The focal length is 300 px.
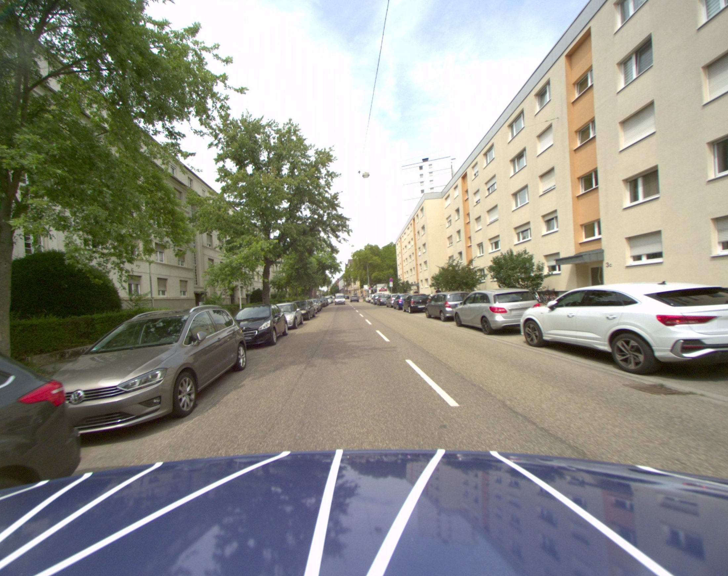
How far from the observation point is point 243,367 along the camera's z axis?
6.86 metres

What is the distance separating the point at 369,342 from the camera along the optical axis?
10.4 m

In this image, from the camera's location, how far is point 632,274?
15415 mm

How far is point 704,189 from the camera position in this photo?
1232cm

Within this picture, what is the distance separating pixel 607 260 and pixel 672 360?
47.0 feet

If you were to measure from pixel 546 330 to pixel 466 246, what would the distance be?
31242 mm

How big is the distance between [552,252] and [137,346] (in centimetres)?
2333

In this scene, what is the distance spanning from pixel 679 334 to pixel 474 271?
27398mm

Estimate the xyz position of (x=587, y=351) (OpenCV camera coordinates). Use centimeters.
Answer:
(456, 132, 656)

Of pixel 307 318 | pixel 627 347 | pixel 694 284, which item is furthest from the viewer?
pixel 307 318

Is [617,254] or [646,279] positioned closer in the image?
[646,279]

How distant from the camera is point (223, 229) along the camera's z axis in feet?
84.7

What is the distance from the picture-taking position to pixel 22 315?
29.1ft

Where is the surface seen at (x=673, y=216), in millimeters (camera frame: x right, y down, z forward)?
(12455, -2862, 13443)

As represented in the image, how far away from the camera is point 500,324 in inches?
397

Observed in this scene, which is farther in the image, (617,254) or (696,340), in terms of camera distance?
(617,254)

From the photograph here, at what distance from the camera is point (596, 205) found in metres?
17.9

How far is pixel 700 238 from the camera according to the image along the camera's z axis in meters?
12.5

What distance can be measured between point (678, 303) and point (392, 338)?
7.33 metres

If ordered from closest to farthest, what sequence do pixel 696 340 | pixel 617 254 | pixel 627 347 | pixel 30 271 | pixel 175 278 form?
pixel 696 340, pixel 627 347, pixel 30 271, pixel 617 254, pixel 175 278

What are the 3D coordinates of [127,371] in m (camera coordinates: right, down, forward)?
(-3.16, 1.11, 3.70)

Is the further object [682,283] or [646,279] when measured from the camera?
[646,279]

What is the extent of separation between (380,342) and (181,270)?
2574cm
